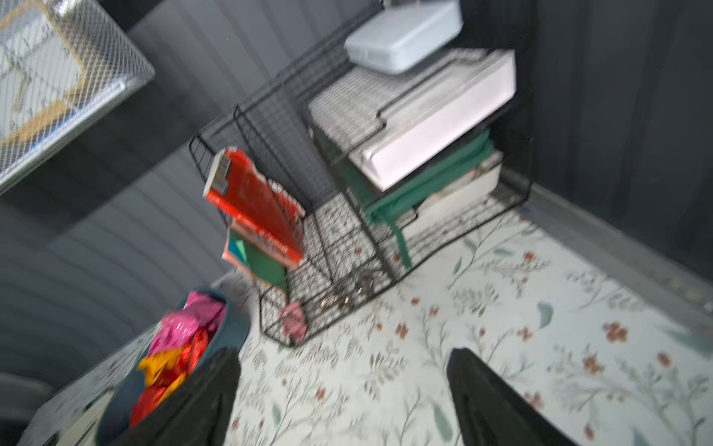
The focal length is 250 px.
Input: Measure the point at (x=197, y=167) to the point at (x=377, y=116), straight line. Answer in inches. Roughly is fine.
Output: 15
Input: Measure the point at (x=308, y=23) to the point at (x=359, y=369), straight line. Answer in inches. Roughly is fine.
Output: 20
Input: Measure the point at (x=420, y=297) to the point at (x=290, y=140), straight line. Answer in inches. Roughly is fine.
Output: 14
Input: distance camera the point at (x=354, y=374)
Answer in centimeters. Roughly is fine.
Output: 32
